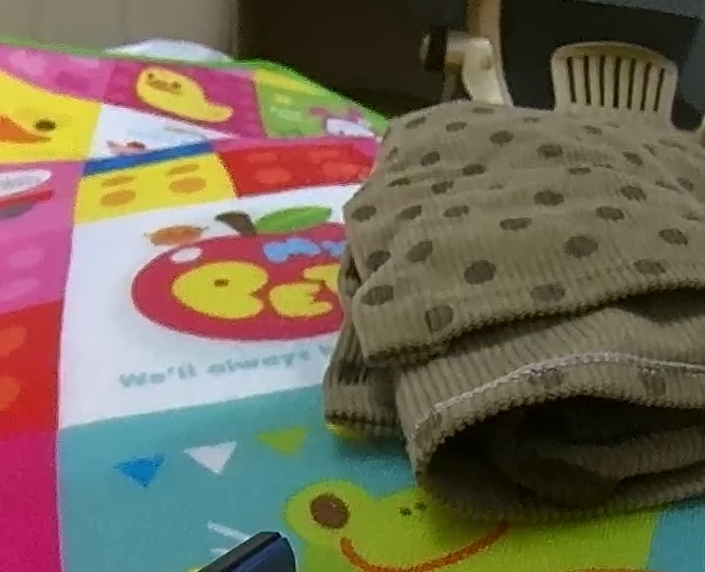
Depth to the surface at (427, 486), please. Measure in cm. The depth is 18.4 cm.
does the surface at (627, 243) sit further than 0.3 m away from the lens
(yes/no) No
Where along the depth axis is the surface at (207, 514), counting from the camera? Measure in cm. Approximately 19.5 cm.
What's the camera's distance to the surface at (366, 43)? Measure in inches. I'd say 60.9 in.
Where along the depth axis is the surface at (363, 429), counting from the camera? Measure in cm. 21.8 cm.
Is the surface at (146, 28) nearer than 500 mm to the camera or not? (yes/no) No
